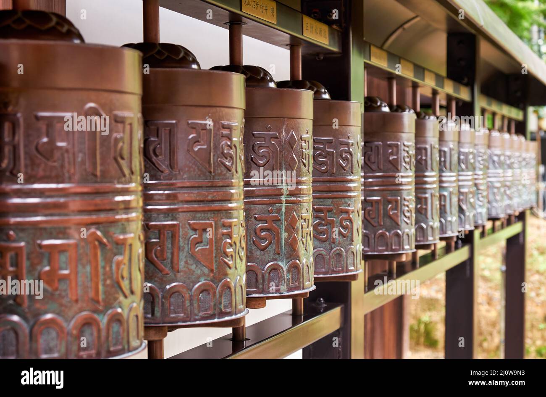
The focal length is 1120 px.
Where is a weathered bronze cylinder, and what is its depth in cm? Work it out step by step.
Position in the image: (194, 194)
Edges: (185, 49), (196, 322)
Size in the image = √((196 - 185)² + (322 - 49)²) = 273 px
Physical size ≈ 39.9 cm
Depth = focal length · physical size / size in the image = 1120 · 39.9 / 273 = 163.7 cm
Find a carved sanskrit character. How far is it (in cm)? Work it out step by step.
Position in the image: (96, 262)
Edges: (95, 229), (98, 304)
Size in the image = √((98 - 95)² + (304 - 229)²) = 75 px
Physical size ≈ 9.7 cm
Depth = focal length · physical size / size in the image = 1120 · 9.7 / 75 = 144.9 cm
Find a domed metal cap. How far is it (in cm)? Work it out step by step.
Position in the image: (165, 55)
Edges: (123, 46), (198, 63)
Size in the image = √((198 - 123)² + (63 - 46)²) = 77 px
Physical size ≈ 11.4 cm
Depth = focal length · physical size / size in the image = 1120 · 11.4 / 77 = 165.8 cm
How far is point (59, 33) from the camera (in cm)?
143.1
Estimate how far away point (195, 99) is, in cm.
161.6
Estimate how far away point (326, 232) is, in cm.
214.5
